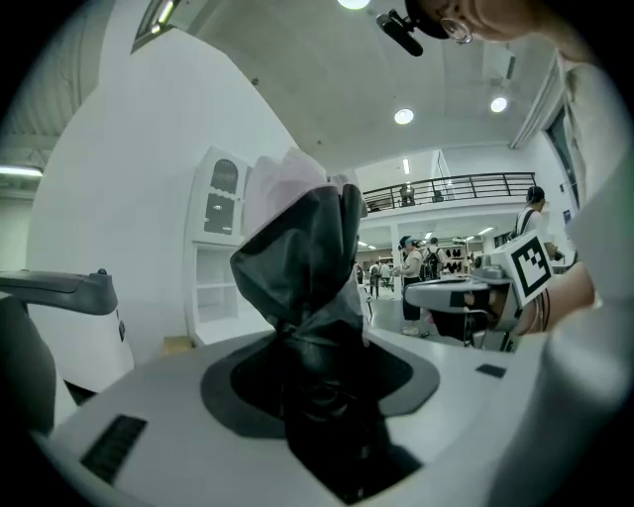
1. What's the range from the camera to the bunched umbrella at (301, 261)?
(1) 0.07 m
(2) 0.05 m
1
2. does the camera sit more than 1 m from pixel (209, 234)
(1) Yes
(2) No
2
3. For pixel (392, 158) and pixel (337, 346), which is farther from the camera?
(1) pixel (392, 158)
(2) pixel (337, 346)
1
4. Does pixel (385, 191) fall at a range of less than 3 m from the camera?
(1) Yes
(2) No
2
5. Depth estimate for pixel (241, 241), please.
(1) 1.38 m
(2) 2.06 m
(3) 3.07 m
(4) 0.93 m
4
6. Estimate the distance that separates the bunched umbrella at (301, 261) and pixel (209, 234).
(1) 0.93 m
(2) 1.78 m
1
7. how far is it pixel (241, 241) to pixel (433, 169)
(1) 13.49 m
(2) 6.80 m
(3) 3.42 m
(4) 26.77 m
2
